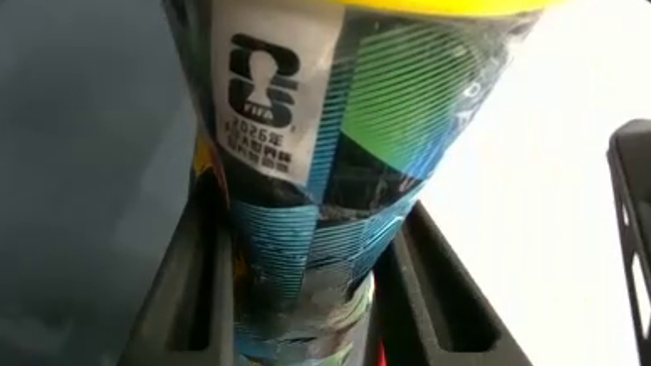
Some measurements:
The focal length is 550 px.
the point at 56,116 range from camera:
32.0 centimetres
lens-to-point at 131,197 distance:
29.3 centimetres
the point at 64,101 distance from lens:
33.0 centimetres
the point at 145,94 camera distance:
34.5 centimetres
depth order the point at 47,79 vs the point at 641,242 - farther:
The point at 641,242
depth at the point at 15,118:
31.5 centimetres
